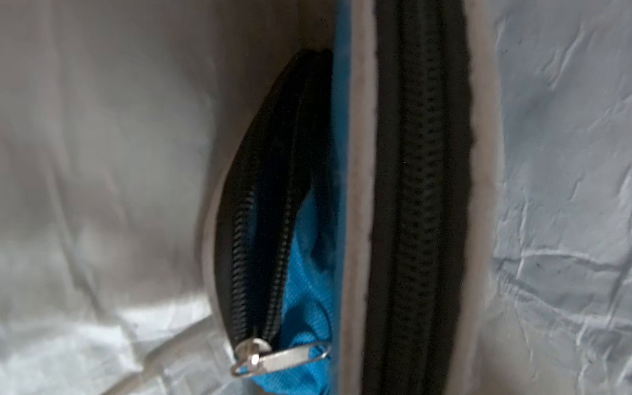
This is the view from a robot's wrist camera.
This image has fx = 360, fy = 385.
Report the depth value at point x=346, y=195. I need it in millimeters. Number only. 66
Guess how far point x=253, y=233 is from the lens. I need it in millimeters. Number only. 104
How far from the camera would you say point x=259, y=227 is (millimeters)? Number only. 105
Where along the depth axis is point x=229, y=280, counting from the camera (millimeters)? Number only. 102
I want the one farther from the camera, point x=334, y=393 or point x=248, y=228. point x=248, y=228
